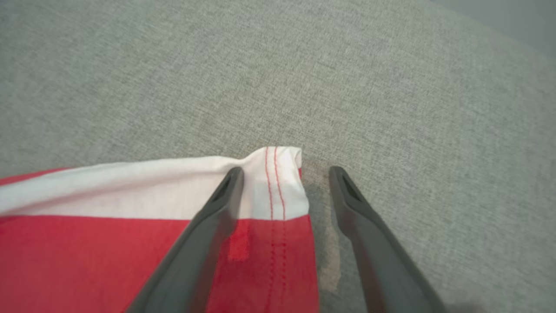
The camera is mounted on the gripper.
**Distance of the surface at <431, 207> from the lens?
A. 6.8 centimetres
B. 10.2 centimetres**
B

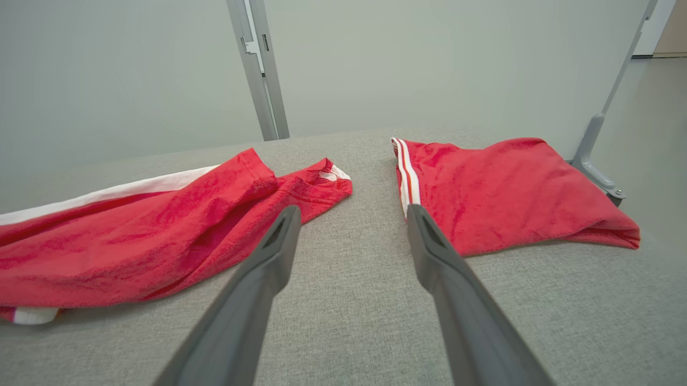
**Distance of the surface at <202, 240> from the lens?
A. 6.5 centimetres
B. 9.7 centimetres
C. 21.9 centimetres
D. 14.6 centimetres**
C

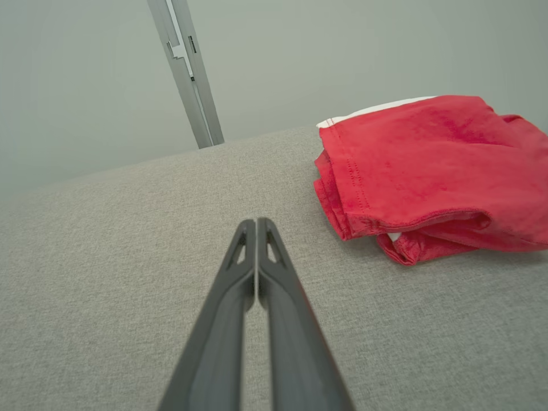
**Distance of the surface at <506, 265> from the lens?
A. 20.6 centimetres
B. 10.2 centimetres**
A

